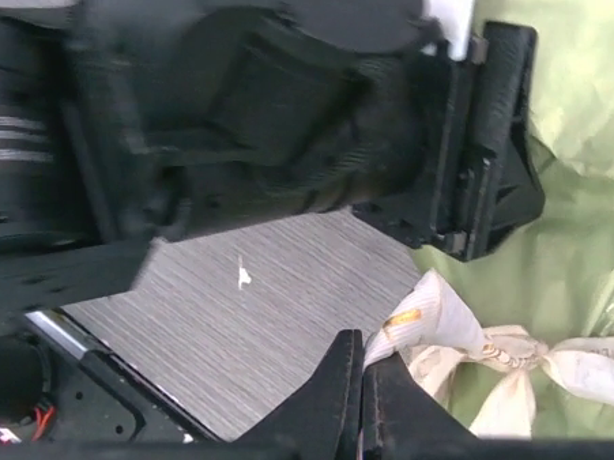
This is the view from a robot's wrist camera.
1. depth of the point at (56, 413)
A: 20.8 centimetres
B: 29.9 centimetres
C: 62.0 centimetres
D: 43.1 centimetres
D
2. Measure how far the point at (560, 215) and the point at (460, 403) are from each other.
A: 5.7 centimetres
B: 11.7 centimetres
C: 2.8 centimetres
B
3. What's the camera depth reading for the point at (560, 215)?
A: 151.3 centimetres
B: 31.3 centimetres
C: 332.5 centimetres
D: 68.9 centimetres
B
